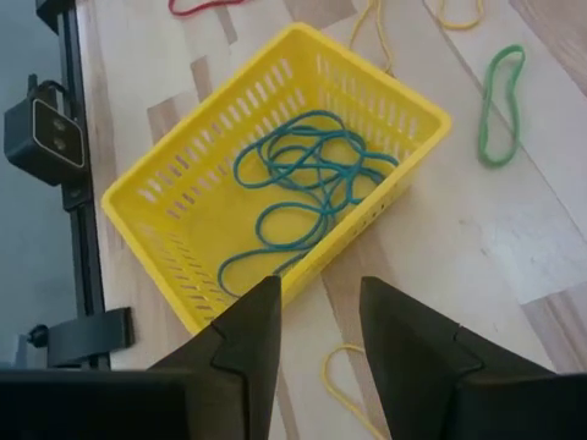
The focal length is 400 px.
the point at (181, 203) camera range (centimetres) = 25.2
measured depth of the point at (321, 205) (centimetres) = 24.0
the point at (427, 350) depth (from camera) (centimetres) = 6.8
camera-to-point at (87, 133) distance (centimetres) = 31.7
